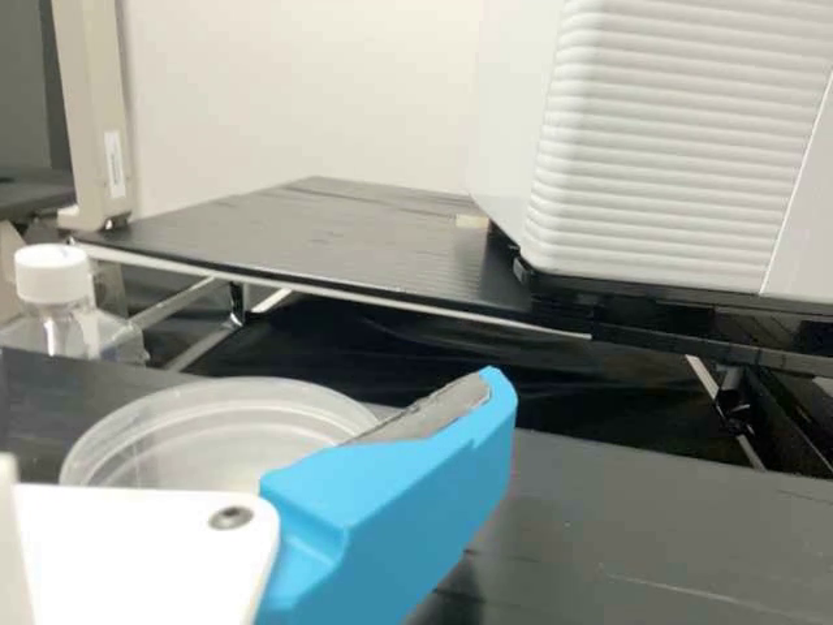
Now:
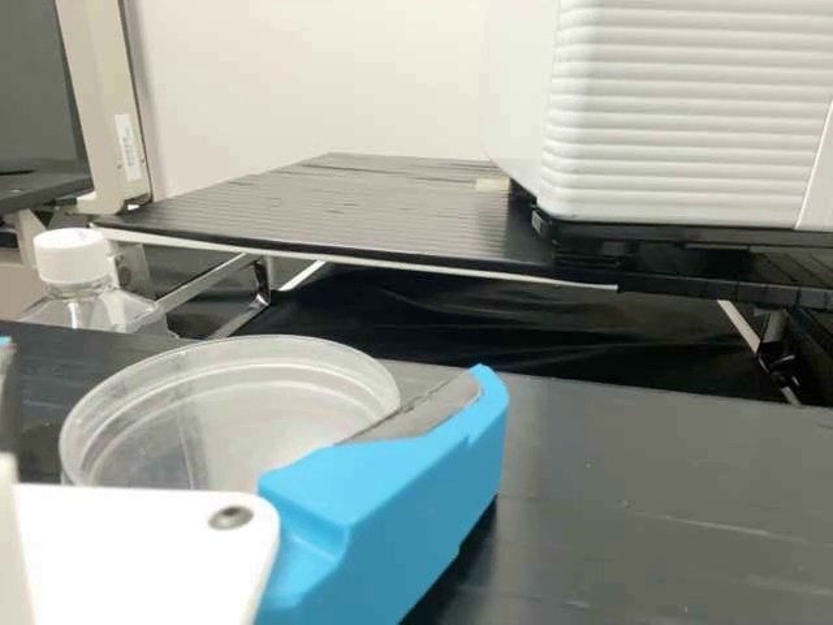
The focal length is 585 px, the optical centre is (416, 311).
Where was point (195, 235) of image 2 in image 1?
[179, 258]
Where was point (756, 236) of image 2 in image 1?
[722, 298]
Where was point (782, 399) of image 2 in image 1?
[741, 450]
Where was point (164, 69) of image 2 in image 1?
[149, 80]
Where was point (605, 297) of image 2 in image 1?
[576, 340]
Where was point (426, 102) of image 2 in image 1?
[409, 133]
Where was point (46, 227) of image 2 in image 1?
[23, 239]
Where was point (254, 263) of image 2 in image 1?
[230, 283]
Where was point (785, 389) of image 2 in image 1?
[741, 438]
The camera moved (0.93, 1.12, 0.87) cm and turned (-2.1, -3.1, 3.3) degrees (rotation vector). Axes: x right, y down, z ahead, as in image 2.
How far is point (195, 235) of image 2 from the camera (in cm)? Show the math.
Match in image 1: (179, 258)
Lens distortion: small
With the camera's turn undone = (179, 258) rotated by (2.1, 3.1, -3.3) degrees = (211, 250)
Disparity in x = 211 - 195 = 16 px
Pixels from centre = 211 - 416 = -205 px
Depth = (focal length × move right - pixels from centre × move ahead) / disparity = (585 × 0.93 - (-205) × 0.87) / 16 = (544.05 - (-178.35)) / 16 = 722.4 / 16 = 45.1 cm
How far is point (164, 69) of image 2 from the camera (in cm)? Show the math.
Match in image 1: (149, 80)
Lens distortion: small
With the camera's turn undone = (149, 80) rotated by (2.1, 3.1, -3.3) degrees = (170, 75)
Disparity in x = 170 - 164 = 6 px, too small to triangulate
Estimated depth ≈ 130.0 cm
